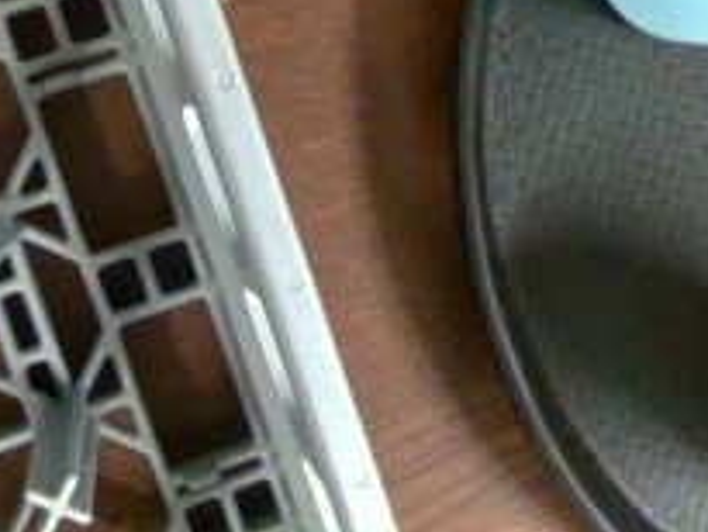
Does the gap between the lens and pixel (316, 70) exceed 60 cm? True or false? -> False
distance camera pixel (288, 198) -> 30.9 cm
How far away from the viewer does pixel (46, 12) sit? -> 27.7 cm
How far does the camera sit from pixel (70, 475)? -> 23.0 cm
am i right that pixel (25, 108) is further from camera than pixel (682, 215)
True or false? -> False
I'd like the distance from the camera to pixel (398, 46). -> 31.1 cm
